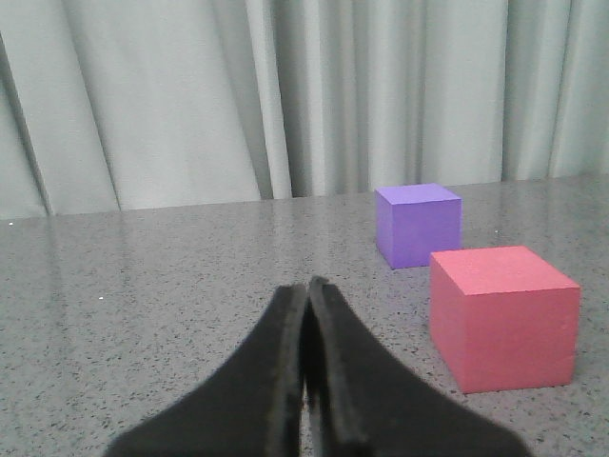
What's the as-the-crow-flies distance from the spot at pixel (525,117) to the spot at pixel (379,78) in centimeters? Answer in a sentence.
The Euclidean distance from the spot at pixel (525,117) to the spot at pixel (379,78) measures 22.1 cm.
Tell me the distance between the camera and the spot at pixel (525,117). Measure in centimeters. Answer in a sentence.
Relative to the camera, the spot at pixel (525,117) sits at a depth of 66.9 cm.
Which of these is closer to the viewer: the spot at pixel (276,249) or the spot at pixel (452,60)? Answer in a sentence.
Of the spot at pixel (276,249) and the spot at pixel (452,60), the one in front from the camera's view is the spot at pixel (276,249).
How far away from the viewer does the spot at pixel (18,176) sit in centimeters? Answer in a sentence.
The spot at pixel (18,176) sits 63.1 cm from the camera.
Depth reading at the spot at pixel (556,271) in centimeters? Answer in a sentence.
Along the camera's viewing axis, the spot at pixel (556,271) is 25.4 cm out.
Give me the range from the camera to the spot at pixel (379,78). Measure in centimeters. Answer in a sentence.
The range from the camera to the spot at pixel (379,78) is 63.6 cm.
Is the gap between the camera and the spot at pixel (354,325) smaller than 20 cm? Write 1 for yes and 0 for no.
1
